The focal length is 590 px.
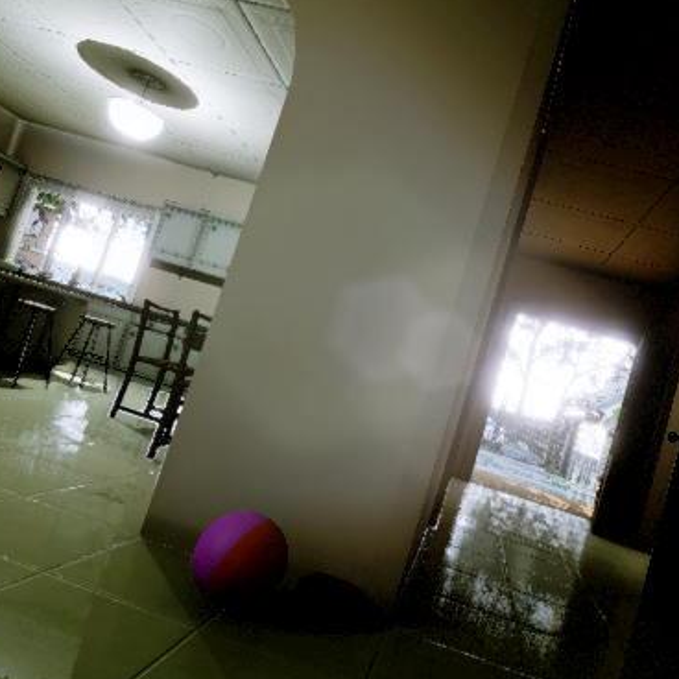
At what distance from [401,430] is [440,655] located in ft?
2.52

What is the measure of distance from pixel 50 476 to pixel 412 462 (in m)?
1.68

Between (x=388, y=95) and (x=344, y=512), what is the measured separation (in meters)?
1.64

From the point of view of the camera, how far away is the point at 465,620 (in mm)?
2342

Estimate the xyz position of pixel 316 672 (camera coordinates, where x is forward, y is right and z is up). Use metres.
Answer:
(1.66, -0.05, -0.93)

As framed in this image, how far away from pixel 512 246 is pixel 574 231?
6.55 feet

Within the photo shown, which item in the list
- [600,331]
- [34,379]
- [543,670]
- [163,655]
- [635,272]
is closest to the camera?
[163,655]

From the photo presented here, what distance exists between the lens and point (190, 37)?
4451 mm

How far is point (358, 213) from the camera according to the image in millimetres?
2328

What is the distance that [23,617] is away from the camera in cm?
160

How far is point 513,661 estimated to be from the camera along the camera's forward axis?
2060 millimetres

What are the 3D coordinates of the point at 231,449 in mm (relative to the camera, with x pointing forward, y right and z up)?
(2330, -395, -420)

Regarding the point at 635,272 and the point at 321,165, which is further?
the point at 635,272

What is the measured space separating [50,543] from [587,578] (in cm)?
310

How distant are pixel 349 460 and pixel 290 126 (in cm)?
135

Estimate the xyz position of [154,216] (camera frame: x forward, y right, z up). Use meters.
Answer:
(8.11, -2.35, 1.60)

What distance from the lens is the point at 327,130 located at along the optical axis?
94.5 inches

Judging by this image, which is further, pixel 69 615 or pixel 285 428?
pixel 285 428

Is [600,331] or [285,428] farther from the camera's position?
[600,331]

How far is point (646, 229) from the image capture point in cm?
493

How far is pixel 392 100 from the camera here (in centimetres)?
235

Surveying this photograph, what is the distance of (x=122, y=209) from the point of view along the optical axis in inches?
324

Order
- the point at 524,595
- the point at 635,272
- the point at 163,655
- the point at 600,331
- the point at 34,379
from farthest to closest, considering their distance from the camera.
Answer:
the point at 600,331 > the point at 635,272 > the point at 34,379 > the point at 524,595 > the point at 163,655
